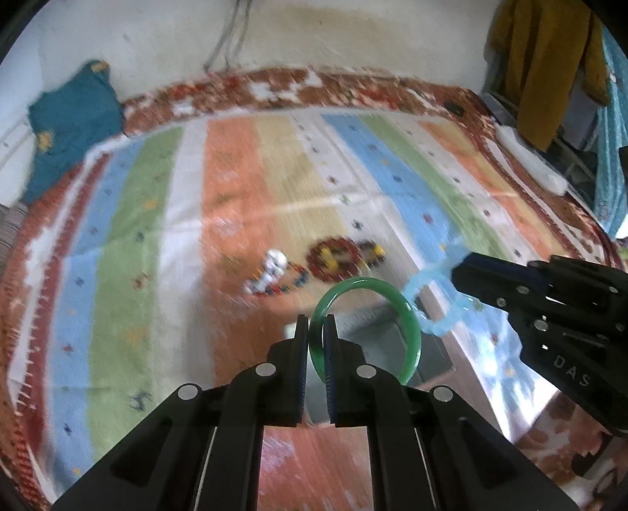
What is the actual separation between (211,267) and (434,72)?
49.06 inches

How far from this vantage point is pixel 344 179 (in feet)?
1.45

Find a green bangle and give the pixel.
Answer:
[408, 319]

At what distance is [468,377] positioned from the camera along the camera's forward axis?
232mm

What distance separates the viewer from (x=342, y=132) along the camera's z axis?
56.9 cm

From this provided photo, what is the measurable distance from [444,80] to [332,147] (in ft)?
3.07

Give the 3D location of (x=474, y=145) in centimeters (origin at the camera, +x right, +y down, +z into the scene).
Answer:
(55.7, -38.5, 67.4)

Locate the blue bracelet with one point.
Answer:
[436,319]

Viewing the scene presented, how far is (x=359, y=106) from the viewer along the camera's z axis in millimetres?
719

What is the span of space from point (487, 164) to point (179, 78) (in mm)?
1141

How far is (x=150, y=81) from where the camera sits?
0.63m

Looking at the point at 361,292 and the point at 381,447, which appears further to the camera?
the point at 361,292

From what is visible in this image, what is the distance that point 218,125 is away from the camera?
21.40 inches

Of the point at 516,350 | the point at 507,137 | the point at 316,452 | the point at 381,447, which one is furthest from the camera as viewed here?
the point at 507,137

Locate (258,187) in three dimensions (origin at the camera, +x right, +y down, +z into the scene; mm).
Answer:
(-96, -117, 412)

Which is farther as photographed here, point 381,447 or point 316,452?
point 316,452

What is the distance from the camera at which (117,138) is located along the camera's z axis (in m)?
0.51

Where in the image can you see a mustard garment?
[550,64]

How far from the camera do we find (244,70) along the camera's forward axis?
72.6 cm

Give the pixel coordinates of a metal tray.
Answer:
[375,339]

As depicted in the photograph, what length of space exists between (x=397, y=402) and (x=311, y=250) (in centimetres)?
28.7
